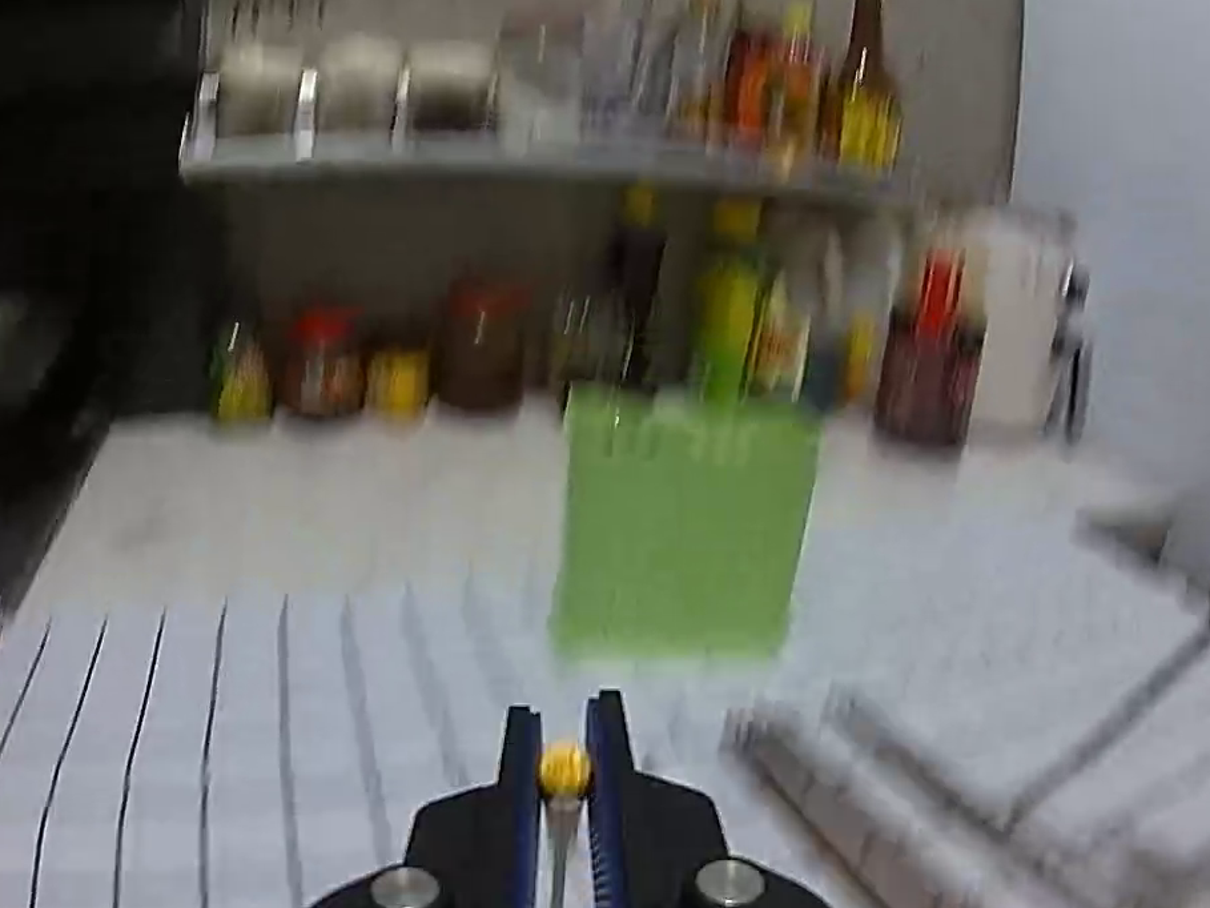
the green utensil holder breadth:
13.4 centimetres
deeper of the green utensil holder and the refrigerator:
the refrigerator
